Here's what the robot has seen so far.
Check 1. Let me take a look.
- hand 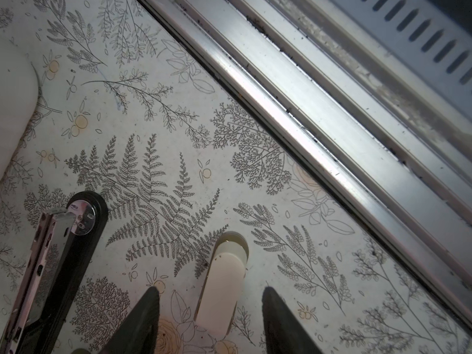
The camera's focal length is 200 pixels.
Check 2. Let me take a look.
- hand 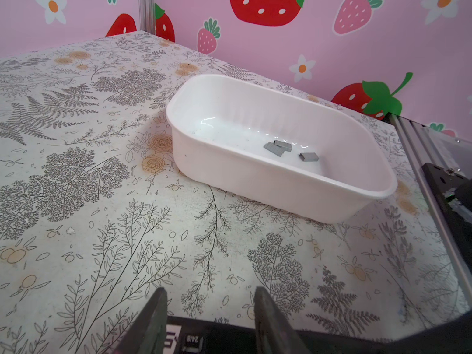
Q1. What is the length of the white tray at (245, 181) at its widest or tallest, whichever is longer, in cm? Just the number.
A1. 23

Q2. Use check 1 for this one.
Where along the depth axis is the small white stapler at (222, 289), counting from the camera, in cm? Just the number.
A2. 13

